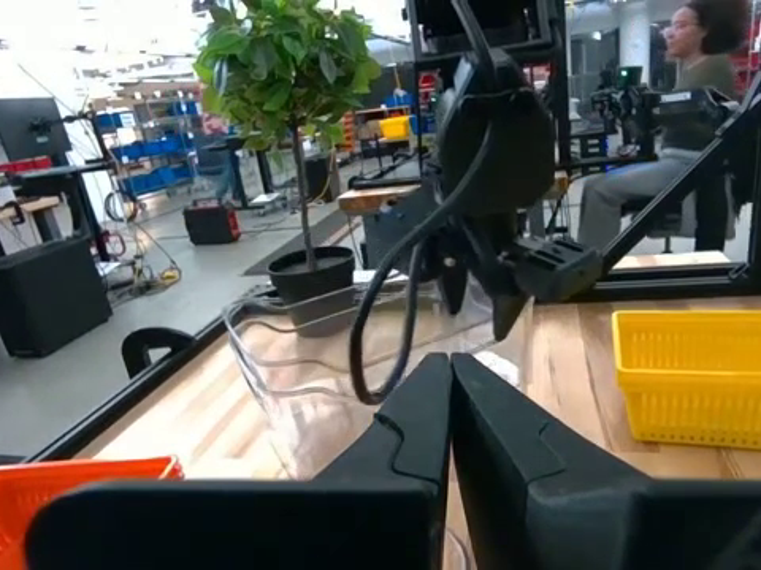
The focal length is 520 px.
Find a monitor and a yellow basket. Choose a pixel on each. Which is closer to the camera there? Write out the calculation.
Monitor: at (27, 117), depth ~ 394.7 cm
Yellow basket: at (739, 379), depth ~ 36.8 cm
Depths: 36.8 < 394.7
Closer: yellow basket
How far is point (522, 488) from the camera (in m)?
0.060
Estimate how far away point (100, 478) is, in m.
0.394
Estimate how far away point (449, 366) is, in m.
0.096
